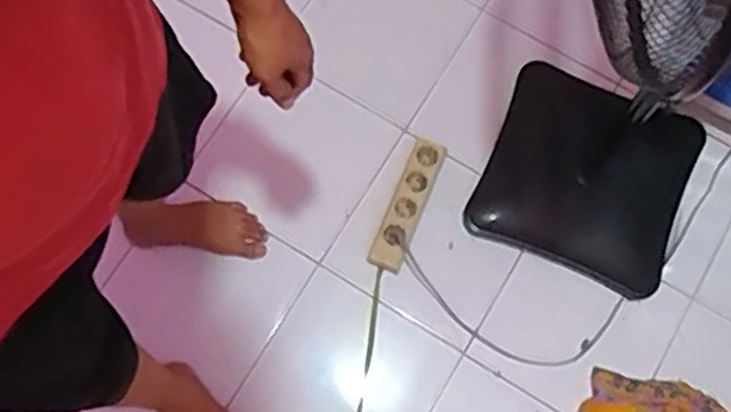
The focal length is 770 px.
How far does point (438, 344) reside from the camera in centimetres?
131.4

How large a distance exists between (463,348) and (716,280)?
1.534 feet

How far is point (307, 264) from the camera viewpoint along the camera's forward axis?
53.20 inches

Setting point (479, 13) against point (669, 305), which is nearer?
point (669, 305)

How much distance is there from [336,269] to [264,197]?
7.14 inches

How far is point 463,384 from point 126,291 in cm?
58.9

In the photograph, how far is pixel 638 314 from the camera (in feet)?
4.35

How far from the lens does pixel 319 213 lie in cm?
136.7

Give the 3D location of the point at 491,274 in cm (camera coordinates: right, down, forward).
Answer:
(22.1, 12.1, 135.6)

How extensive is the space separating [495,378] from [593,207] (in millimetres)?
346

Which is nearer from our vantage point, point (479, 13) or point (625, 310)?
point (625, 310)

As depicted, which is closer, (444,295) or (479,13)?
(444,295)

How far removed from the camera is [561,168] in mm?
1384

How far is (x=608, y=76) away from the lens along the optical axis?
55.95 inches

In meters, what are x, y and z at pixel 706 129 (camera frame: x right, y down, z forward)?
(0.614, -0.138, 1.388)

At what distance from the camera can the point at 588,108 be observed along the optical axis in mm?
1401

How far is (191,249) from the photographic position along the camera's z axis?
1338 mm

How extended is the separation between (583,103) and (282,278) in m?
0.63

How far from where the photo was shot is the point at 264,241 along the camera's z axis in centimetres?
134.8

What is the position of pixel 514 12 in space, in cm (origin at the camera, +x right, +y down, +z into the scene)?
(28.8, -37.2, 148.2)

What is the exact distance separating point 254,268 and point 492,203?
17.35 inches
